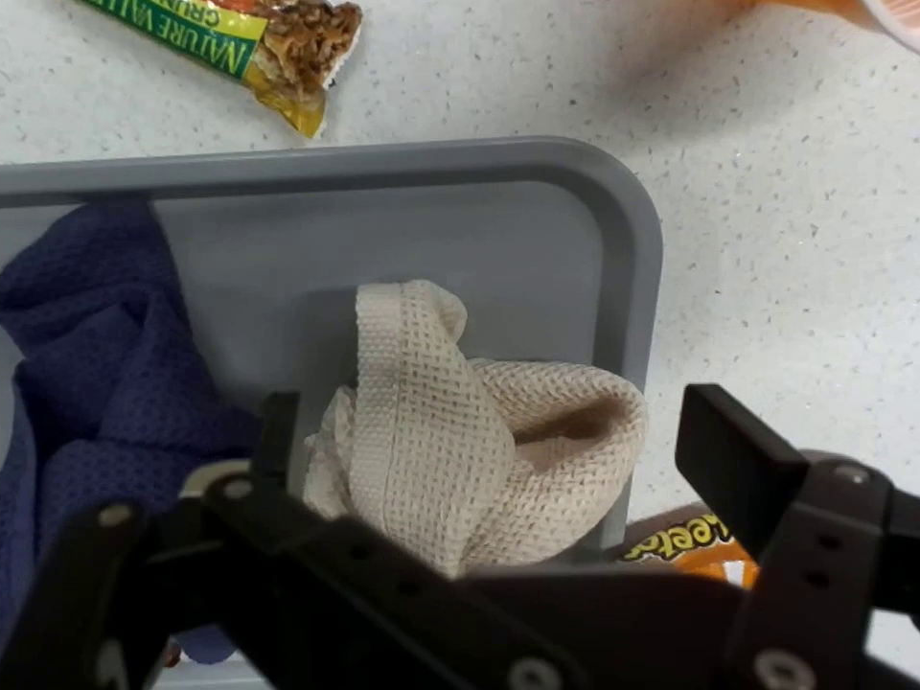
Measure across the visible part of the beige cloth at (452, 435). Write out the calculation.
Real span ≈ 11.6 cm
Edge pixels: (356, 389), (607, 510)
Apparent span = √((607 − 356)² + (510 − 389)²) = 279 px
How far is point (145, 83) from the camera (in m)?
0.28
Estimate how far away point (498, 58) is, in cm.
27.5
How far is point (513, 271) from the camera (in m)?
0.31
